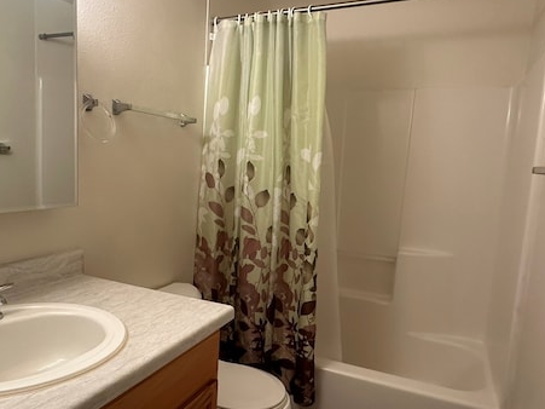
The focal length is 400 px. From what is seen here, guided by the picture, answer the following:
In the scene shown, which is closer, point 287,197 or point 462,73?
point 287,197

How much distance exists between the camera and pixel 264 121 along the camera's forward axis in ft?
6.12

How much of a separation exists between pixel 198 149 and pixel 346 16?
136cm

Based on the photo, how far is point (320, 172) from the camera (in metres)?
1.82

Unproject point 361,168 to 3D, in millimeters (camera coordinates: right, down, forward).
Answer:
(576, -229, 2647)

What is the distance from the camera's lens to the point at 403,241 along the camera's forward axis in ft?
8.43

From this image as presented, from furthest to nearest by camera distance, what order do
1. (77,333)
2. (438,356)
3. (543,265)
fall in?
(438,356), (543,265), (77,333)

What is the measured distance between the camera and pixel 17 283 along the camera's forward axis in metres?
1.15

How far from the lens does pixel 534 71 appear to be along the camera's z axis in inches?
75.4

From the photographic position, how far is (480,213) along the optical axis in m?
2.40

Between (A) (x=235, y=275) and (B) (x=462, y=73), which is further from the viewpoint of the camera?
(B) (x=462, y=73)

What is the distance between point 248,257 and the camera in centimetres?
189

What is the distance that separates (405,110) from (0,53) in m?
2.14

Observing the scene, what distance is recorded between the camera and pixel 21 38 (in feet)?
3.71

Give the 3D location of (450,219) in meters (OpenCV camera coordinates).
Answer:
(1.06, 0.09, 2.46)

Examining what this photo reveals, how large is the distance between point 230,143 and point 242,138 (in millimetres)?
84

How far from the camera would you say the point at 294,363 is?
1870 millimetres

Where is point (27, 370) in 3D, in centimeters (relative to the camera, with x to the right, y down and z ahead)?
(-62, 42, 97)

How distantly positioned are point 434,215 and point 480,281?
453 mm

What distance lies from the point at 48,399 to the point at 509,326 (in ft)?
5.91

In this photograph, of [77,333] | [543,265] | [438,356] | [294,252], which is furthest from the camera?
[438,356]

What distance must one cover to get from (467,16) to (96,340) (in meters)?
2.52
